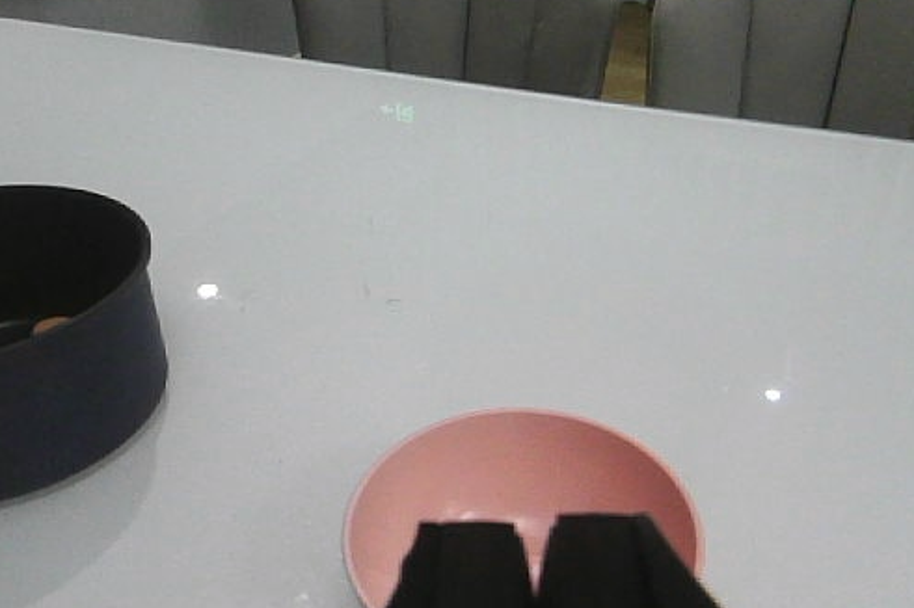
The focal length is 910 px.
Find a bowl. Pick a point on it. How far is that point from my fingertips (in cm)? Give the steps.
Where the fingertips would meet: pixel (537, 588), depth: about 11.7 cm
Bowl: pixel (516, 465), depth: about 40.3 cm
Ahead = object depth - fingertip depth = 40.3 - 11.7 = 28.6 cm
Right of the fingertips: about -0.2 cm
Down from the fingertips: about 2.5 cm
Straight-line distance = sqrt(ahead^2 + right^2 + down^2) = sqrt(28.6^2 + (-0.2)^2 + 2.5^2) = 28.7 cm
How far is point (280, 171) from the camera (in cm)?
73.1
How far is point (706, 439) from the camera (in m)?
0.477
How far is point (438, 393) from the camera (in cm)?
50.2
